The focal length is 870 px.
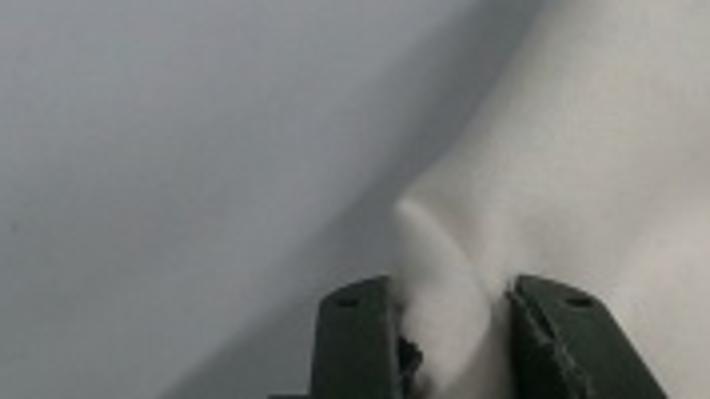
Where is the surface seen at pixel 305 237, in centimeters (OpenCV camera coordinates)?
(-0.7, 0.6, 13.1)

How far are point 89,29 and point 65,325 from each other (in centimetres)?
5.5

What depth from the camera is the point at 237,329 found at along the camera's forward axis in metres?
0.120

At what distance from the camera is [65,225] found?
0.125 metres

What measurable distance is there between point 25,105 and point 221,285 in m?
0.043

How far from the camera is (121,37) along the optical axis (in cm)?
14.8

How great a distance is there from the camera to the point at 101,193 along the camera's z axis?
0.425 ft

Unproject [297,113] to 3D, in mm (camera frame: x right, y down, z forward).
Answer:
(-9, -14, 146)

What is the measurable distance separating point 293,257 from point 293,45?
0.043 m

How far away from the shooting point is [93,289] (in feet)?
0.393

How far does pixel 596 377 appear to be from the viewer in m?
0.073

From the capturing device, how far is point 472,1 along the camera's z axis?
17.0 cm

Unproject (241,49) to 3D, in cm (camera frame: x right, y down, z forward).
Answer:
(-1.9, -2.5, 15.2)

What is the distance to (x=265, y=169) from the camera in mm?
137

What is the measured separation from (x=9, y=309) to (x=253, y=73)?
0.186 ft

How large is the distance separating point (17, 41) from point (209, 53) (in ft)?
0.099

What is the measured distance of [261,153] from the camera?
13.9 centimetres
